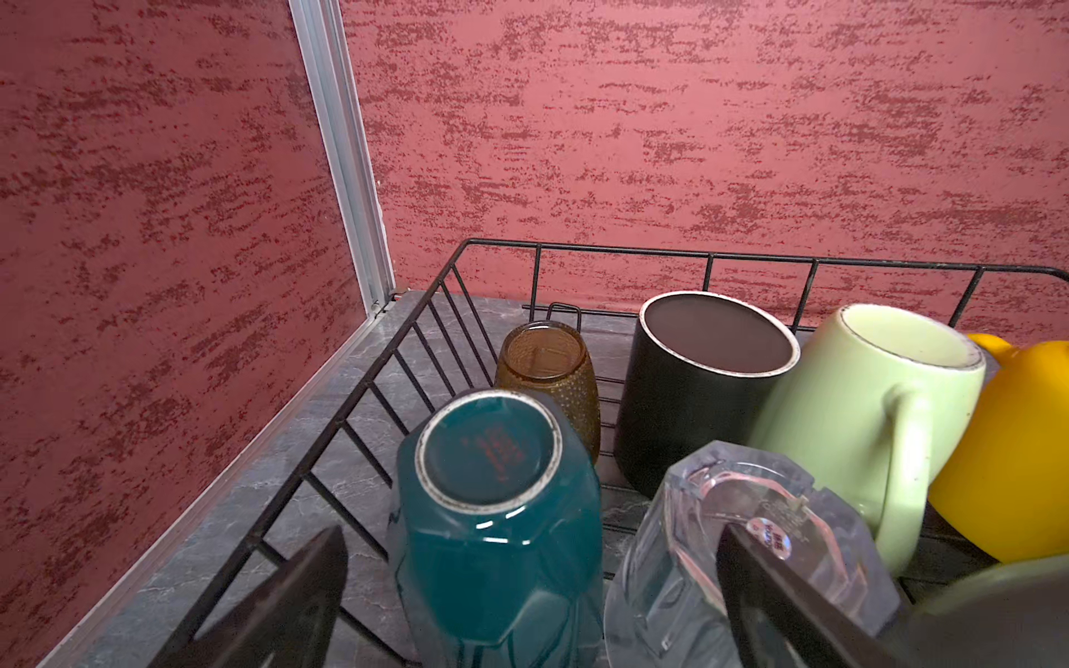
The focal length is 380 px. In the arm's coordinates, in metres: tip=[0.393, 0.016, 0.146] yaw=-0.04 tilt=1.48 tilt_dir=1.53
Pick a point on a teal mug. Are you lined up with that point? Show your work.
Teal mug: pixel (491, 510)
Where the gripper would land, going straight down: (530, 559)
Offset right in the image ≈ -0.010 m
Offset up in the image ≈ 0.009 m
Image right, in the arm's axes = (cos(yaw), sin(yaw)) = (cos(-0.04), sin(-0.04)) = (0.999, -0.040)
Image up, in the arm's axes = (-sin(yaw), cos(yaw)) = (0.040, 0.999)
Move = offset right * image right + offset up * image up = -0.010 * (0.999, -0.040) + 0.009 * (0.040, 0.999) = (-0.010, 0.009) m
Target = tip + move = (0.393, 0.016) + (-0.010, 0.009) = (0.383, 0.025) m
Length of the move = sqrt((-0.010)^2 + 0.009^2) = 0.013 m
Lined up (within 0.02 m)? 0.013 < 0.02, so yes
